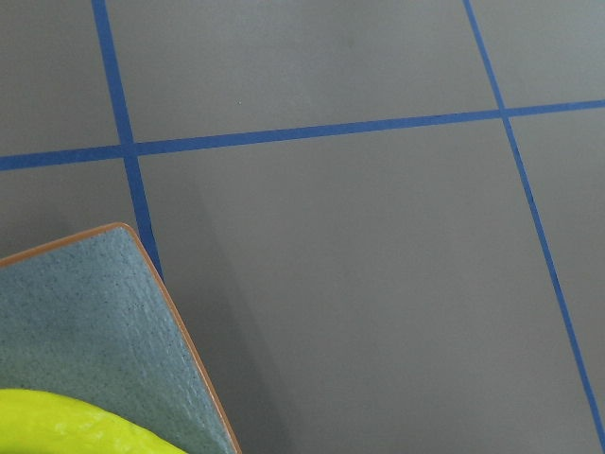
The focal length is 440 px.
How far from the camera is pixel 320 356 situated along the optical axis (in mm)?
363

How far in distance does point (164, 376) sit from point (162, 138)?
0.181m

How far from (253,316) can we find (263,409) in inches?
2.77

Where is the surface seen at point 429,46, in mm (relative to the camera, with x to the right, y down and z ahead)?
(138, -198, 477)

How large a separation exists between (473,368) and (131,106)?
381mm

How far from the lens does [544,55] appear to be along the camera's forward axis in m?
0.551

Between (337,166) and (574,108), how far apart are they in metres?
0.358

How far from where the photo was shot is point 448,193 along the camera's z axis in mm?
447

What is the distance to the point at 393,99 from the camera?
1.456 feet

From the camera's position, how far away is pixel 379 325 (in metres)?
0.389

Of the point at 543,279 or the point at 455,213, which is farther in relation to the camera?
the point at 543,279

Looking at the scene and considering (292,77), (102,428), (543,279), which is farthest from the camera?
(543,279)

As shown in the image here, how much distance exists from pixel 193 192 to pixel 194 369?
0.141 meters

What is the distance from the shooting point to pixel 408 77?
1.500 ft

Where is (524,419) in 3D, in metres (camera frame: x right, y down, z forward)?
(0.218, 0.187, 0.429)

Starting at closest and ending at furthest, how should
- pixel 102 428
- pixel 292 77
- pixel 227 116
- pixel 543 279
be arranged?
1. pixel 102 428
2. pixel 227 116
3. pixel 292 77
4. pixel 543 279

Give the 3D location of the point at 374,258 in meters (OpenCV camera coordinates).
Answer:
(0.066, 0.027, 0.400)

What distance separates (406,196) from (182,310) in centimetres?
23.3

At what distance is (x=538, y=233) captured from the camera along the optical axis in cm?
48.6

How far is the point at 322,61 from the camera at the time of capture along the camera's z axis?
41.9cm

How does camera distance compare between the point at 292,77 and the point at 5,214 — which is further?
the point at 292,77

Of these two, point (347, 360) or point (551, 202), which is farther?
point (551, 202)

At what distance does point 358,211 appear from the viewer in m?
0.403
